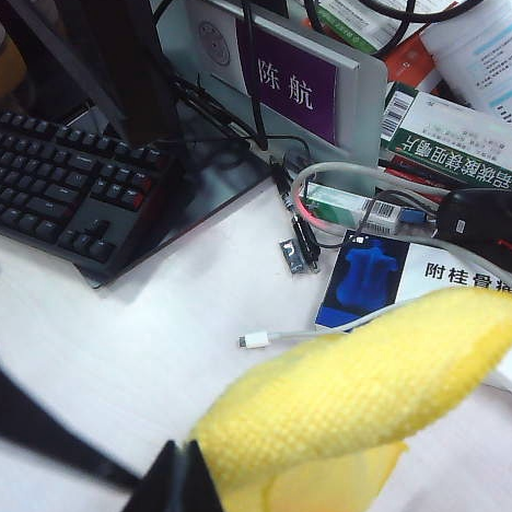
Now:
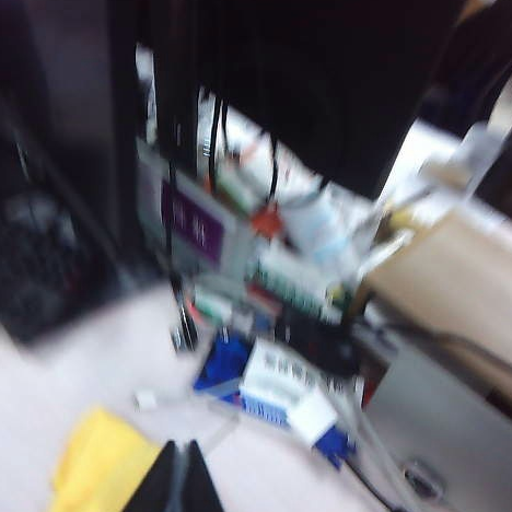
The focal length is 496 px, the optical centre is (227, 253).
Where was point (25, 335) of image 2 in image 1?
[101, 273]
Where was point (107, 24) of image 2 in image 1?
out of view
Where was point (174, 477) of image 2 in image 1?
on the gripper
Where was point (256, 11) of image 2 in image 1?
out of view
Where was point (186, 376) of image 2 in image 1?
[308, 303]
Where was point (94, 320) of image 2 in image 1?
[182, 243]
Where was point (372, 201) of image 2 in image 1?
out of view
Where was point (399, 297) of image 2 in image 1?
out of view
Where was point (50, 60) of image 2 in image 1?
out of view
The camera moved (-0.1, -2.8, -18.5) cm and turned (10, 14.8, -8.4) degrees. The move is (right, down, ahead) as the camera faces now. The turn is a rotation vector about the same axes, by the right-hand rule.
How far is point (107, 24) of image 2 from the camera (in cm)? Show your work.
Match in image 1: out of view, so can't triangulate
Depth by eye ≈ 24.5 cm
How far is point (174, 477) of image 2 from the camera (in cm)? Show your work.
Match in image 1: it moves with the camera, so can't triangulate
Depth by eye ≈ 8.7 cm
